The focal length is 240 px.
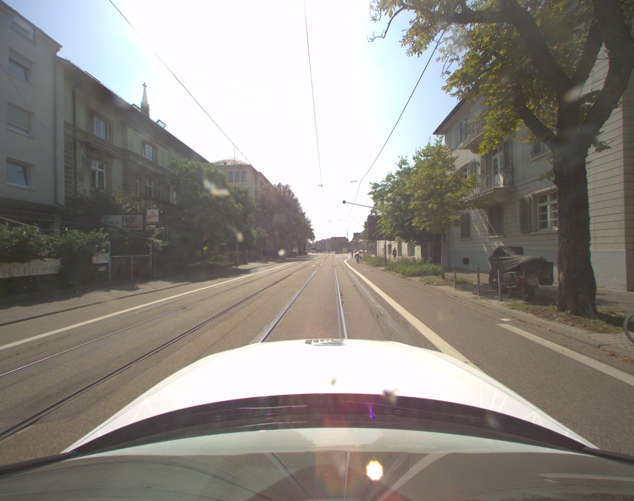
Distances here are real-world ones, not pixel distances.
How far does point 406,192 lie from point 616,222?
6746 mm

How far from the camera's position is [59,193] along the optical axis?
14.8 m

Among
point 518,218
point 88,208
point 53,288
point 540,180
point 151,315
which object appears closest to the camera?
point 540,180

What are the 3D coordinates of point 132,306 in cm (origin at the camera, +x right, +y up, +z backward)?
(-565, -169, -744)

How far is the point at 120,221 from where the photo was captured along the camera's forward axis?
14.5 m

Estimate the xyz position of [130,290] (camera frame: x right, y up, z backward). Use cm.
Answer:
(-870, -183, -1135)

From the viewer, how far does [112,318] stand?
610 centimetres

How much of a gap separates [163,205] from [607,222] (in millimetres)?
29569

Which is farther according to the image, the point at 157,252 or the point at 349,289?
the point at 157,252

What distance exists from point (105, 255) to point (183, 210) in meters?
9.16

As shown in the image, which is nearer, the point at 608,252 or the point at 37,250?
the point at 608,252

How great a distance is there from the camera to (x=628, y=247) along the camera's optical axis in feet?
23.9

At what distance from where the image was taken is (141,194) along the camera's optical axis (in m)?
20.9

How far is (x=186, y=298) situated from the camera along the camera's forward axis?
8416mm

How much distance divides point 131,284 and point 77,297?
3.63 m

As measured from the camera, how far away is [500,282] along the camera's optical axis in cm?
670

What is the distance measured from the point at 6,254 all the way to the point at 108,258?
3674 millimetres

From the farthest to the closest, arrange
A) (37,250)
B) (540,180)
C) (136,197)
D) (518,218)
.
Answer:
(136,197) → (518,218) → (37,250) → (540,180)

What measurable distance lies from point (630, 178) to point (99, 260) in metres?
20.4

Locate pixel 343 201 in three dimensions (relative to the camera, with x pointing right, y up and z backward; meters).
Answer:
(2.61, 4.77, -23.22)

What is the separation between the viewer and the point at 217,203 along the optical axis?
63.3ft

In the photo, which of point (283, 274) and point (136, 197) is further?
point (136, 197)

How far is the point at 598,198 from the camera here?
7978 millimetres
